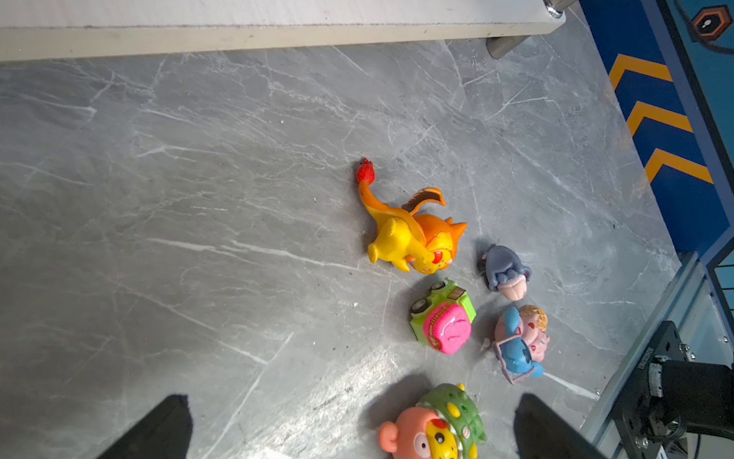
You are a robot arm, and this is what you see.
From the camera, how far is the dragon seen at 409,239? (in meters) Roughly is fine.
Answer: about 0.22 m
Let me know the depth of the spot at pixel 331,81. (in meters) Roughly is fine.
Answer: about 0.25 m
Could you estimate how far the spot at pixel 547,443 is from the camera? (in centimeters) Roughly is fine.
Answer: about 9 cm
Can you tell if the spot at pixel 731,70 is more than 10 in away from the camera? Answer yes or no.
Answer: yes
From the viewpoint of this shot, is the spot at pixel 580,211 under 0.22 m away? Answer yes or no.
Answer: no
